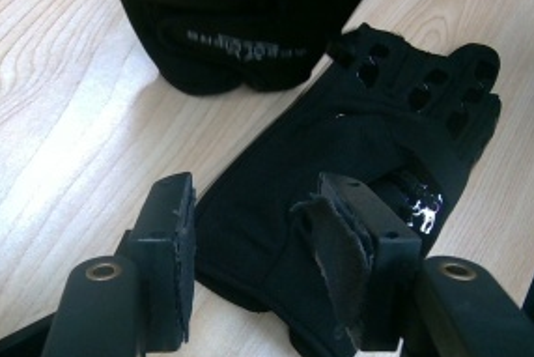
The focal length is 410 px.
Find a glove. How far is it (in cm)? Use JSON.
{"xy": [389, 126], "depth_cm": 21.1}
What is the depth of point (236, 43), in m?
0.180
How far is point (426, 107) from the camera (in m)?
0.219
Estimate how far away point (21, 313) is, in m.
0.167
